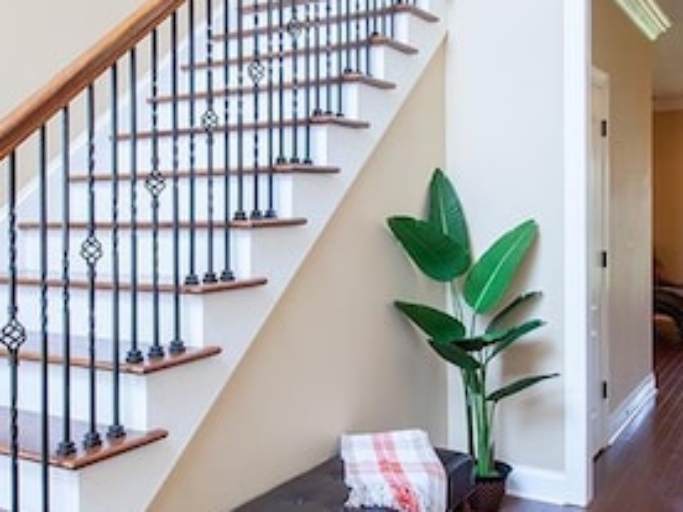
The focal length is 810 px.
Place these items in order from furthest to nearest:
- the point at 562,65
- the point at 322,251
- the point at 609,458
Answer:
the point at 609,458, the point at 562,65, the point at 322,251

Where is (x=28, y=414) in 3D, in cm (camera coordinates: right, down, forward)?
(-94, 48, 236)

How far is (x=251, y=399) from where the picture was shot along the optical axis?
2671 millimetres

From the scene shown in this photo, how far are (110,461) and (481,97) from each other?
2733 mm

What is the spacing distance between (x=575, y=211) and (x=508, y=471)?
1307 mm

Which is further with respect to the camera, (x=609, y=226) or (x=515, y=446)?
(x=609, y=226)

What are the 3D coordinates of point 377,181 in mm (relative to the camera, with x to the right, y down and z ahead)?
(152, -309, 3555)

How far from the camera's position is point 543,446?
13.0 feet

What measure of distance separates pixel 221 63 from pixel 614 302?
2857 mm

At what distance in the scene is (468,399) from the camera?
394 cm

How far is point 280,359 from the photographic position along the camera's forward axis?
2.85 metres

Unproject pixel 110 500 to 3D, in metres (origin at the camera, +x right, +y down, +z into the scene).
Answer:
(-0.61, 0.65, 2.06)

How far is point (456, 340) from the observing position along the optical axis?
12.1 feet

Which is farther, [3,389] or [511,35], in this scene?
[511,35]

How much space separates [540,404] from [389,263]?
108 centimetres

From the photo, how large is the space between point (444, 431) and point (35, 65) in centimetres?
258

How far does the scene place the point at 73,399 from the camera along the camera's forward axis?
7.68ft

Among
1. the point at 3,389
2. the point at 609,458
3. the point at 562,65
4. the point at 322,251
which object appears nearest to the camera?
the point at 3,389

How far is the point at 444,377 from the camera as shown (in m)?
4.17

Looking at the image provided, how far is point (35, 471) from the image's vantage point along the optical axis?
2082 millimetres

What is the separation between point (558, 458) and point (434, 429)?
0.62m

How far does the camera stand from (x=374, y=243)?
3.54 m

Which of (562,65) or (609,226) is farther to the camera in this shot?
(609,226)
